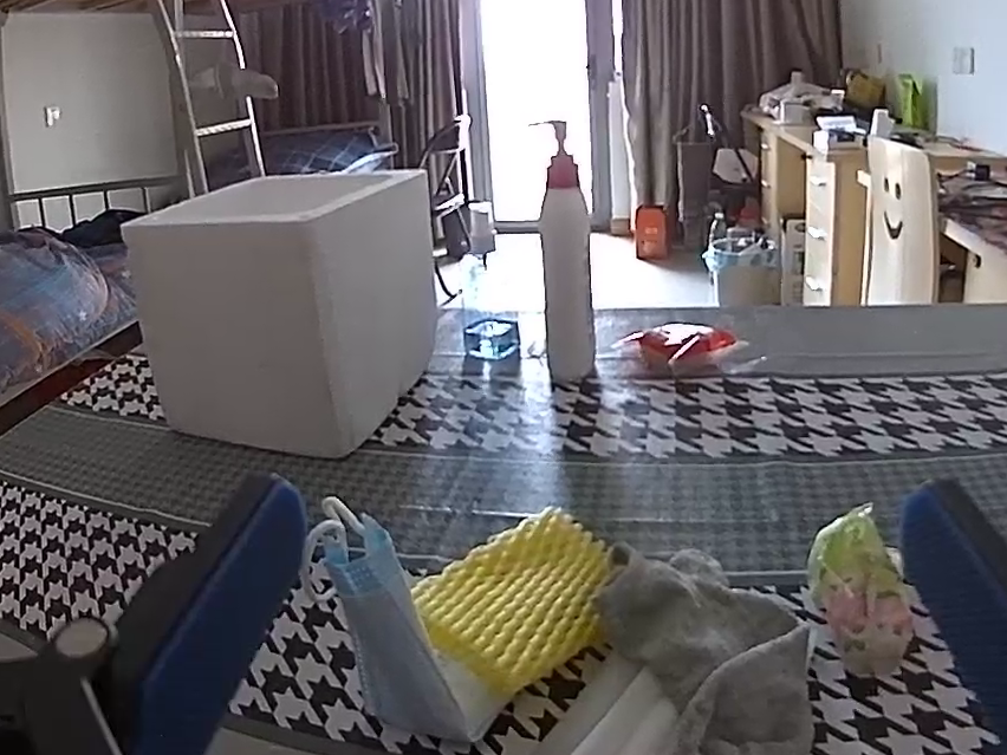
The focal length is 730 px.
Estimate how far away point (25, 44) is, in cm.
209.3
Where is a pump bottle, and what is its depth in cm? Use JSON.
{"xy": [566, 275], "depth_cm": 53.5}
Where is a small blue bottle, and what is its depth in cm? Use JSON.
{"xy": [493, 339], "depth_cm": 60.3}
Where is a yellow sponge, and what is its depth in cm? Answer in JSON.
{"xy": [517, 593], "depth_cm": 27.8}
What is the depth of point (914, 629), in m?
0.277
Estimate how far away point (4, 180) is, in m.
2.040
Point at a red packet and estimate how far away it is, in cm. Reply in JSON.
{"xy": [679, 349], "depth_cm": 56.2}
